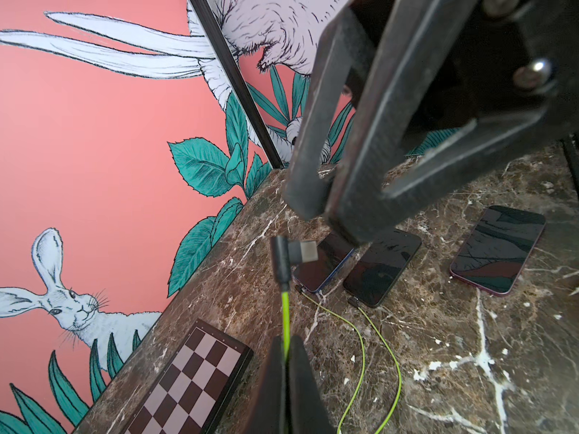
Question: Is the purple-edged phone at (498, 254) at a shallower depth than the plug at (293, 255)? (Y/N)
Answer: N

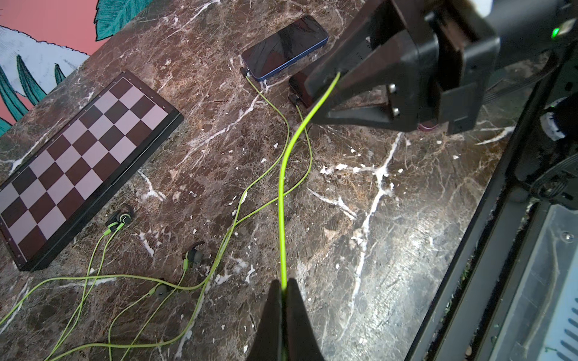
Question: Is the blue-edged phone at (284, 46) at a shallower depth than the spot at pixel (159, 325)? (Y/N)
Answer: N

